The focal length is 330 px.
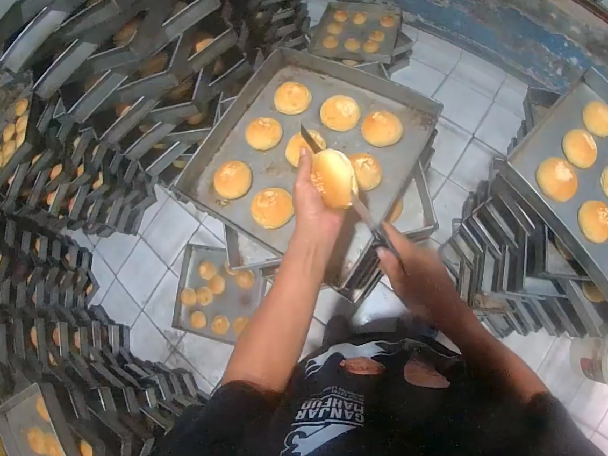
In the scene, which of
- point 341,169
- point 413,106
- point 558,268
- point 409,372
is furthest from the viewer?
point 413,106

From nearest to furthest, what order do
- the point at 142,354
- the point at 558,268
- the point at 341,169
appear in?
the point at 341,169 → the point at 558,268 → the point at 142,354

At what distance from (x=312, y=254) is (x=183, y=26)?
0.62 m

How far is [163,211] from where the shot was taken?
5.690 feet

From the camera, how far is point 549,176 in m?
0.50

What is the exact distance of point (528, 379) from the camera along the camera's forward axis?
32.1 cm

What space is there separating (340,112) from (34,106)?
1220 millimetres

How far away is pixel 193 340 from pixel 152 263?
535 millimetres

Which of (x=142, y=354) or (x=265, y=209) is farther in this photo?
(x=142, y=354)

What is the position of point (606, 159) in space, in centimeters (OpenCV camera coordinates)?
(73.5, -17.2, 54.0)

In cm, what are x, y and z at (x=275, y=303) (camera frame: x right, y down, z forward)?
(-3.8, 10.0, 42.9)

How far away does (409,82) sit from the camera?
1699 millimetres

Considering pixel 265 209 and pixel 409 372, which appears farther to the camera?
pixel 265 209

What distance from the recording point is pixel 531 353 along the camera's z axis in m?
1.24

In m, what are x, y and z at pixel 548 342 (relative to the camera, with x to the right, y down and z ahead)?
(1.101, 0.523, 1.131)

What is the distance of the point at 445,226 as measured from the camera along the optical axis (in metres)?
1.46

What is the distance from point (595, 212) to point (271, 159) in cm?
71.4

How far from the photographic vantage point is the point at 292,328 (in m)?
0.43

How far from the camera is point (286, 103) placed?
0.75 meters

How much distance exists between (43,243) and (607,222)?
2.21 metres

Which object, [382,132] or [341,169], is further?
[382,132]

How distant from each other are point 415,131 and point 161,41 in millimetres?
626

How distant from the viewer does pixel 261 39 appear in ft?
4.84
